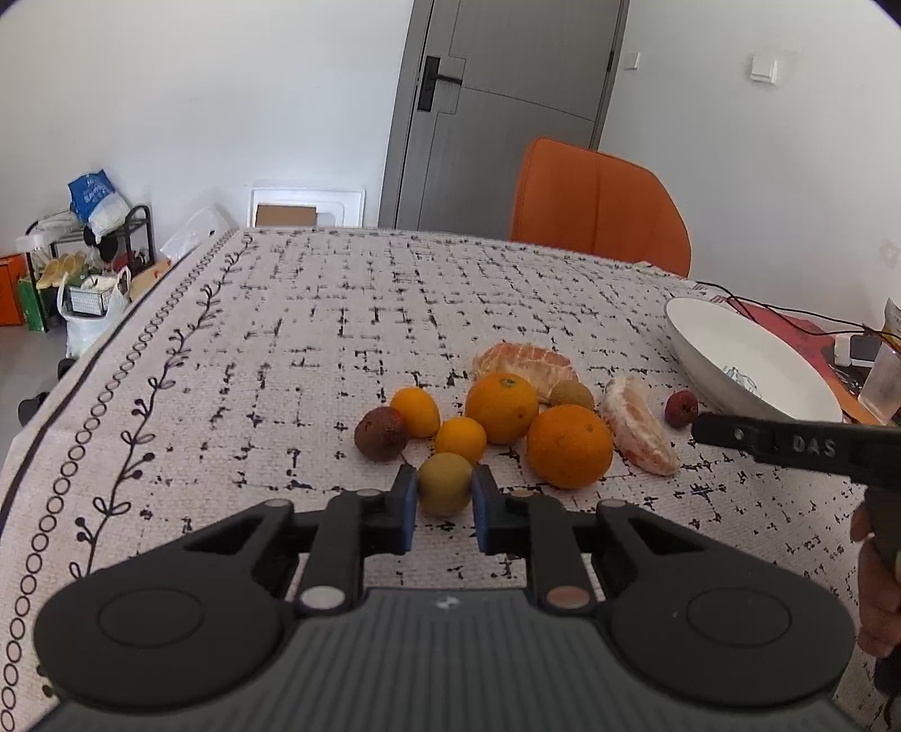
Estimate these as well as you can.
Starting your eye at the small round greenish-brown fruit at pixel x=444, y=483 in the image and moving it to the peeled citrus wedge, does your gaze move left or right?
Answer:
Right.
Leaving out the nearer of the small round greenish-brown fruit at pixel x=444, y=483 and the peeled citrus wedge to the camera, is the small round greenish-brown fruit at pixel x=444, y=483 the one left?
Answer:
No.
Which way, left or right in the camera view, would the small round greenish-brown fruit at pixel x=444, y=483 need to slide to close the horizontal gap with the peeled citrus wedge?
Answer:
Right.
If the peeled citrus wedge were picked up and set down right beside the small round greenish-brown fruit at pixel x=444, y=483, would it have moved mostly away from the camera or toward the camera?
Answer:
Toward the camera.
